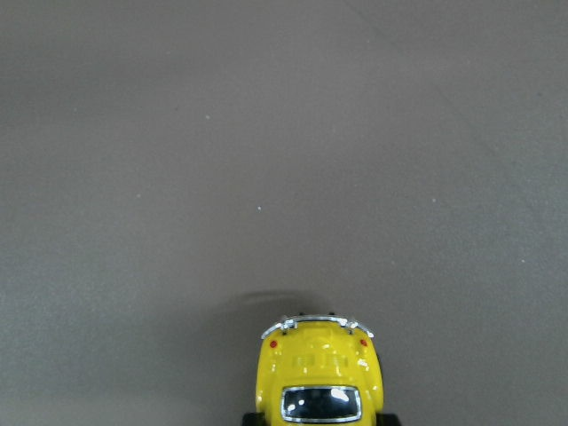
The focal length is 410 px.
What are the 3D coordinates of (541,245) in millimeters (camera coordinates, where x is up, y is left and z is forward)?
(-15, -116, 183)

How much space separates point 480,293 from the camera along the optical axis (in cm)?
18.6

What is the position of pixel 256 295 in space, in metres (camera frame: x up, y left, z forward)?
(-0.039, 0.013, 0.187)

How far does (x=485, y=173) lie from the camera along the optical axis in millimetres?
180

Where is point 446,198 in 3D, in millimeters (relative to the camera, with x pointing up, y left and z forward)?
(6, -72, 182)

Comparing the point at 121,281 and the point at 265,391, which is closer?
the point at 265,391

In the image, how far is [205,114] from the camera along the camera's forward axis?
0.180m

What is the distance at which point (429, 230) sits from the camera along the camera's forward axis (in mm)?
183

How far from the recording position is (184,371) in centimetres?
19.0

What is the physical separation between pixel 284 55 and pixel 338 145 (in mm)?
45

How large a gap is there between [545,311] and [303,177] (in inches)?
4.97

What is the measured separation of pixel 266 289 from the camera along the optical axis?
18.7cm

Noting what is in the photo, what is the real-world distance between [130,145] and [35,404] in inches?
5.13

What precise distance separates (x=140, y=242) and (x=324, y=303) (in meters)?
0.088

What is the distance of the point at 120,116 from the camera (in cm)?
18.1

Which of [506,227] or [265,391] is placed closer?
[265,391]

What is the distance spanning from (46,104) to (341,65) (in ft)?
0.430

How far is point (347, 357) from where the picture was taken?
0.134 metres

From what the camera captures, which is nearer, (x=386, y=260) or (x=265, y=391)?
(x=265, y=391)

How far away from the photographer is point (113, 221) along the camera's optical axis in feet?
0.611

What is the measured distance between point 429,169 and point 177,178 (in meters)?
0.112
